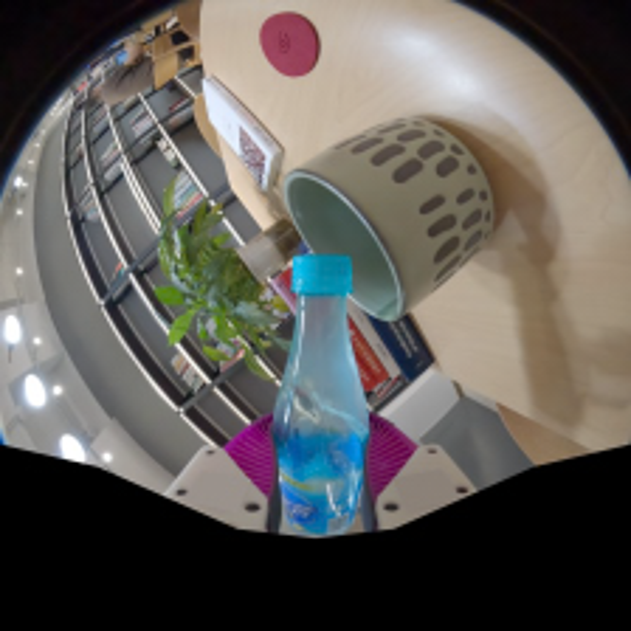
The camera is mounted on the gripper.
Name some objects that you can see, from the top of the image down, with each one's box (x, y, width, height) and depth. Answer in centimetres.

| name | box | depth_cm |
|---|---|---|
| white sign with QR code | [203, 76, 79, 116] | 29.4 |
| beige ceramic pot | [285, 115, 208, 206] | 8.0 |
| dark blue book | [369, 316, 65, 64] | 32.7 |
| red book | [346, 318, 43, 74] | 33.3 |
| red book | [349, 330, 28, 64] | 34.2 |

